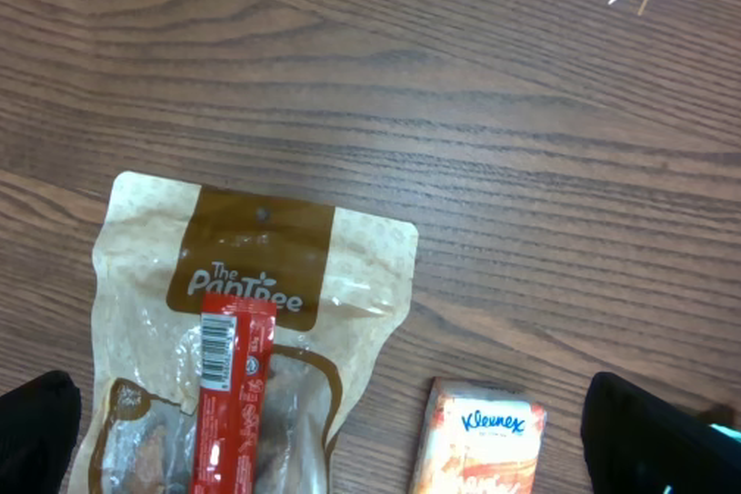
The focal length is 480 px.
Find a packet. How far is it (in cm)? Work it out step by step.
Location: (485, 425)
Opposite edges: (423, 433), (537, 457)
Size in pixels = √((537 - 423)² + (457 - 433)²) = 116 px
Physical size ≈ 5.4 cm
Depth = focal length × physical size / size in pixels = 480 × 5.4 / 116 = 22.3 cm
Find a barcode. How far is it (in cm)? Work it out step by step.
Location: (216, 324)
Opposite edges: (217, 390), (219, 315)
Size in pixels = √((219 - 217)² + (390 - 315)²) = 75 px
Physical size ≈ 3.3 cm
Depth = focal length × physical size / size in pixels = 480 × 3.3 / 75 = 21.1 cm
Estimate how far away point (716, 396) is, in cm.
25.2
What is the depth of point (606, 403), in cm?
8.7
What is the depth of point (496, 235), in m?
0.248
